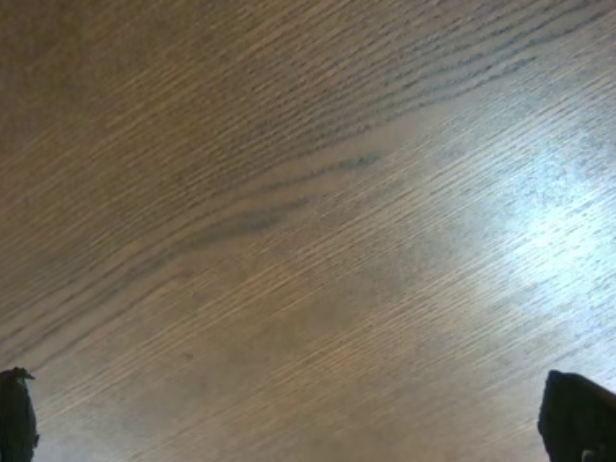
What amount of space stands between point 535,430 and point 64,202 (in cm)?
27.5

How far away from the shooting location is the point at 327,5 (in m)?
0.200

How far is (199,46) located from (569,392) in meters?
0.171

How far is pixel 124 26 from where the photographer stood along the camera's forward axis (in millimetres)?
194

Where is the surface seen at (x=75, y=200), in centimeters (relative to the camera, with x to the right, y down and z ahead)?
(-9.8, -1.3, 21.9)

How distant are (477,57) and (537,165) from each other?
58 mm

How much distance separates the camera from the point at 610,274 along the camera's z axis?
0.876ft

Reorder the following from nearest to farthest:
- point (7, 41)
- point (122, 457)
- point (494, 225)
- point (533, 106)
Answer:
point (7, 41) < point (533, 106) < point (494, 225) < point (122, 457)

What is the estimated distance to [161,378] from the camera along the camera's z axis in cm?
26.0

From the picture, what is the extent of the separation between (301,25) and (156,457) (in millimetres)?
227

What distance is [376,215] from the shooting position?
0.238m

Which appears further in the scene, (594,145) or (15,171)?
(594,145)

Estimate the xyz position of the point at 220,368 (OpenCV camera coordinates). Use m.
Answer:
(-0.043, 0.067, 0.261)

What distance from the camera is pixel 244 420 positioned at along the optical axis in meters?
0.276

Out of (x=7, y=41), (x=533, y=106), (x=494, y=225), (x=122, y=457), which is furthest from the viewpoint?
(x=122, y=457)

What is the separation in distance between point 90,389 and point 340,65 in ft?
0.633

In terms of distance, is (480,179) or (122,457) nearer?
(480,179)

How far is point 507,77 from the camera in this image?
22.0cm

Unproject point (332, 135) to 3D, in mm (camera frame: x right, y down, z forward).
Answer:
(10, -40, 221)

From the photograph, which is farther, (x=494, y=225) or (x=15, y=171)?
(x=494, y=225)

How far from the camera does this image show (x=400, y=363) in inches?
10.77

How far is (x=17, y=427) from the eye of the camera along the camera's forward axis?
0.089 meters

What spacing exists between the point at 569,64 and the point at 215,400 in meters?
0.227
